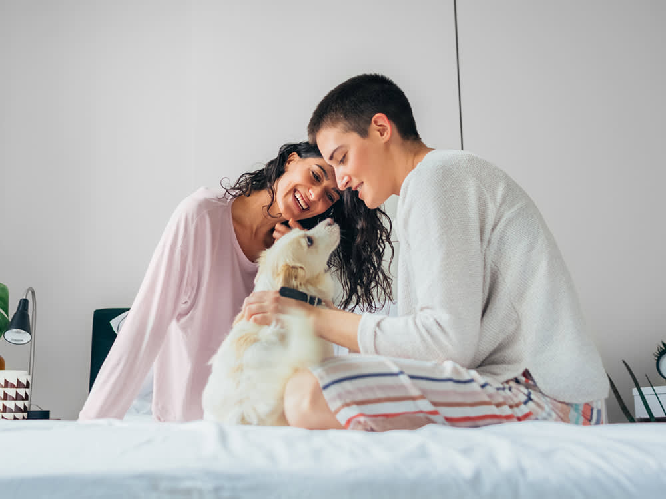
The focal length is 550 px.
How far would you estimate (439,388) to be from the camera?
0.82 metres

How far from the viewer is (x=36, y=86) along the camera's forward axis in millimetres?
2492

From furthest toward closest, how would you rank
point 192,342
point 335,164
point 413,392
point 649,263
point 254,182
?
point 649,263
point 254,182
point 192,342
point 335,164
point 413,392

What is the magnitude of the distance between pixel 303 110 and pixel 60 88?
45.8 inches

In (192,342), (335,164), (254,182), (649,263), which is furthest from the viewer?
(649,263)

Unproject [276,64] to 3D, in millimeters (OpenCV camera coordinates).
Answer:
(-225, -739, 2209)

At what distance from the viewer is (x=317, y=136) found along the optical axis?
133 cm

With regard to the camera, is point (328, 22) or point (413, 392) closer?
point (413, 392)

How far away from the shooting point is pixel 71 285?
2320 millimetres

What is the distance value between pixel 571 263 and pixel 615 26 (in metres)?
0.99

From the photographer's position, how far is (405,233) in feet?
3.33

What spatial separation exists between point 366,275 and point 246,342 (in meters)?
0.84

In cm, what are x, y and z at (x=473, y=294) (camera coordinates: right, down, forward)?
(22, 7, 88)

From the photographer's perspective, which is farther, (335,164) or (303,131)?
(303,131)

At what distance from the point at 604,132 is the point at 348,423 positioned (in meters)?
1.87

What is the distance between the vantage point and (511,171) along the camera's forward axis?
213 cm

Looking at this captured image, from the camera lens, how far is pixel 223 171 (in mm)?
2162

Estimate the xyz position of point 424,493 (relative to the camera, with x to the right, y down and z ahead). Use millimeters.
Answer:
(88, 235, 533)

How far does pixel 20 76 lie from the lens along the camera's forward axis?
2.50 metres

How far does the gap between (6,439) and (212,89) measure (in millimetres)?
1814

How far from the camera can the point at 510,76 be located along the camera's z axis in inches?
86.3

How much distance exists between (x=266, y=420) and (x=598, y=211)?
1.75 meters

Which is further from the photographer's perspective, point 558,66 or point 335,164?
point 558,66
